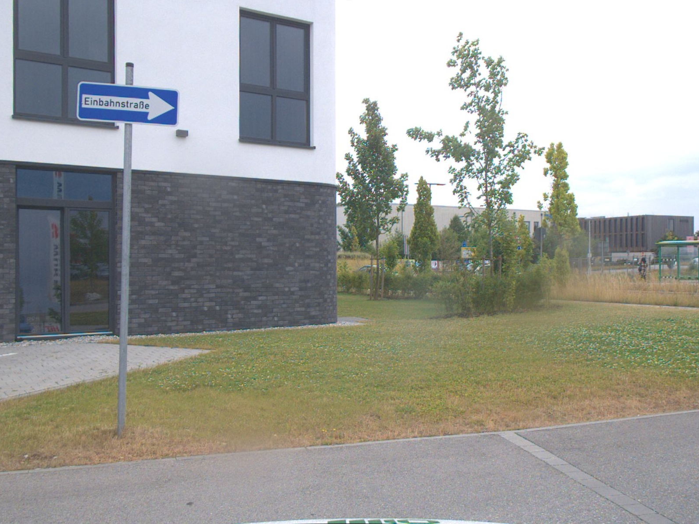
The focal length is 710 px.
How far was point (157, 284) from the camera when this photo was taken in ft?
43.0

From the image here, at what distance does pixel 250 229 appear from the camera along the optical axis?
1415cm

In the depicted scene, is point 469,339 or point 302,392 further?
point 469,339

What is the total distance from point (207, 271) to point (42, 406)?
6.73 metres

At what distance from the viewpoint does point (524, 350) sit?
10.1 metres

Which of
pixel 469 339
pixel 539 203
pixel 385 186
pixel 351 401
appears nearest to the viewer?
pixel 351 401

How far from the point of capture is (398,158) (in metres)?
25.1

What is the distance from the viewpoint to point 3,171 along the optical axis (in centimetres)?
1168

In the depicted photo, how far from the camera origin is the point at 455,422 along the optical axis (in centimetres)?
635

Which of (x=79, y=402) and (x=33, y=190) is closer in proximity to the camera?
(x=79, y=402)

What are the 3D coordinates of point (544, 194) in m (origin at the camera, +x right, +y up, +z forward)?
(8.07, 2.68, 29.24)

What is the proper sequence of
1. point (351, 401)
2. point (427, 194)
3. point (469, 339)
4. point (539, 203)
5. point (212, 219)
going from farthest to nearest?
1. point (427, 194)
2. point (539, 203)
3. point (212, 219)
4. point (469, 339)
5. point (351, 401)

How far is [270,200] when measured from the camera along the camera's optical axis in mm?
14342

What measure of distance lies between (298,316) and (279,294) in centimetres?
62

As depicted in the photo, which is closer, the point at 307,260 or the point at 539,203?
the point at 307,260

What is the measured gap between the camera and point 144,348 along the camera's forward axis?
1126 centimetres

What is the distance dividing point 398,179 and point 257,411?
59.7ft

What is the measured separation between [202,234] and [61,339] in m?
3.11

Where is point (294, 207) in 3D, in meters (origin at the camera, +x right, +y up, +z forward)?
(-1.15, 1.08, 14.66)

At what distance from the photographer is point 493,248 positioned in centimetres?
1844

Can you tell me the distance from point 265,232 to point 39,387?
268 inches

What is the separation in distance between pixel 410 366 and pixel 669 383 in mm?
3038

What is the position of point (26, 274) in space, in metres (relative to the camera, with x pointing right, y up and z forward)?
(-5.55, -0.21, 12.10)
